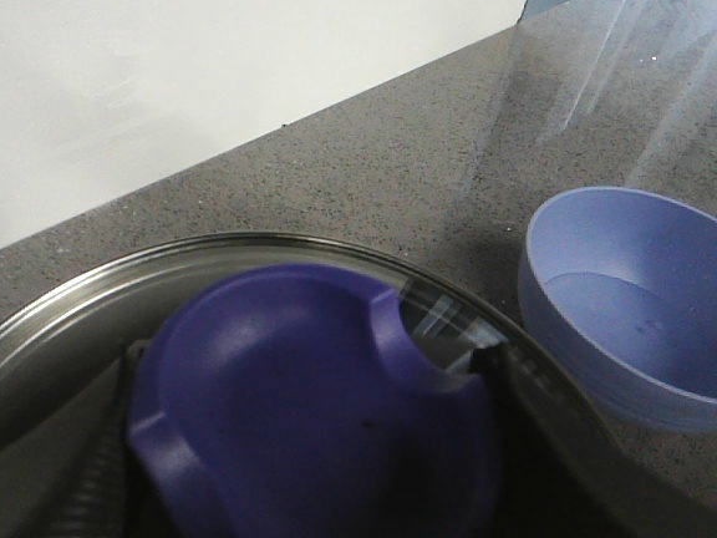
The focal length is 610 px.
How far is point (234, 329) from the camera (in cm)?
10.3
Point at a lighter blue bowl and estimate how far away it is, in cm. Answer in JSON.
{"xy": [619, 275], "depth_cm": 39.0}
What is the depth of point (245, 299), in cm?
10.6
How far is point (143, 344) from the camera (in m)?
0.105
